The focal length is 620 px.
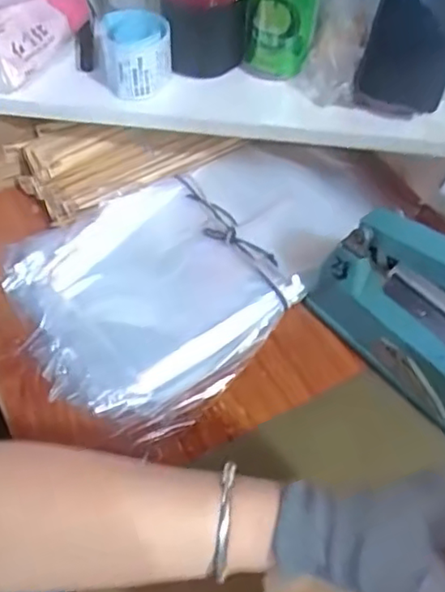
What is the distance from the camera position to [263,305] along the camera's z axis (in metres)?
0.594

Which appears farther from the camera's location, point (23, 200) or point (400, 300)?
point (23, 200)

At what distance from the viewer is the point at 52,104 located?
589mm

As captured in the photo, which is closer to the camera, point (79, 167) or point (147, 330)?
point (147, 330)

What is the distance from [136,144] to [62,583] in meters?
0.478

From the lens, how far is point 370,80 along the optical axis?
0.585 meters

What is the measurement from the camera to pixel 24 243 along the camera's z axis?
63.1 cm

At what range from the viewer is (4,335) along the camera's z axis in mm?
577

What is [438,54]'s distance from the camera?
21.70 inches

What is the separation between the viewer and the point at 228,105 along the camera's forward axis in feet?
1.974

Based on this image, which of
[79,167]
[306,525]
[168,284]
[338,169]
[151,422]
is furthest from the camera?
[338,169]

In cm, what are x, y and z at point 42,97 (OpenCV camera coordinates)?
(-16.9, -18.5, 59.2)

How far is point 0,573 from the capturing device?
310 millimetres

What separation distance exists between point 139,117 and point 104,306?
0.596 feet

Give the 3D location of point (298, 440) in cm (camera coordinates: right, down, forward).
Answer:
(7.0, 13.4, 56.5)

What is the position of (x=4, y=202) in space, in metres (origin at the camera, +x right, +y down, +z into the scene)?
(-0.239, -0.101, 0.683)

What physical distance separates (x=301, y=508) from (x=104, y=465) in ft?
0.345

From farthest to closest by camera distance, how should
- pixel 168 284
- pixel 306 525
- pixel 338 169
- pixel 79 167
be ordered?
pixel 338 169
pixel 79 167
pixel 168 284
pixel 306 525

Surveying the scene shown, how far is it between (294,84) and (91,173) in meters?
0.224

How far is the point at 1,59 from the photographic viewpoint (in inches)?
23.29

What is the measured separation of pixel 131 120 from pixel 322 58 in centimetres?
18.8

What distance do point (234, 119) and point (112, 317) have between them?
217mm

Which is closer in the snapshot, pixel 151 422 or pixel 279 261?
pixel 151 422
